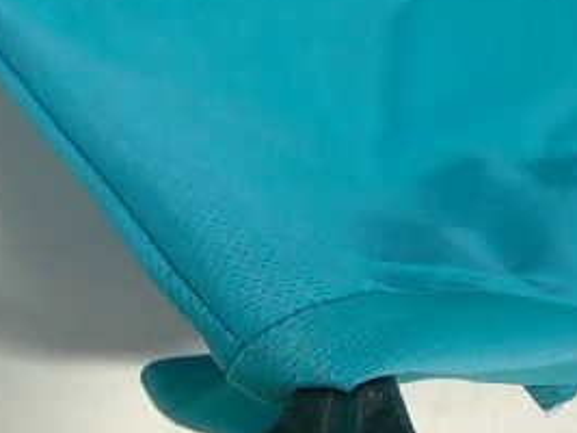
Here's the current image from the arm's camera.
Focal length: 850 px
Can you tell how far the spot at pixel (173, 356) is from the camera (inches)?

roughly 11.2 in

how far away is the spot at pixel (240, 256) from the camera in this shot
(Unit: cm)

roughly 16.3 cm

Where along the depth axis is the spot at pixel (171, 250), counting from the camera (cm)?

roughly 16.9 cm

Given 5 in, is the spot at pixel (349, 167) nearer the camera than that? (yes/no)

no

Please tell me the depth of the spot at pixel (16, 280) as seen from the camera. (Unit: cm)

roughly 25.2 cm

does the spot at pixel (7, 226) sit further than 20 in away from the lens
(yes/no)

no

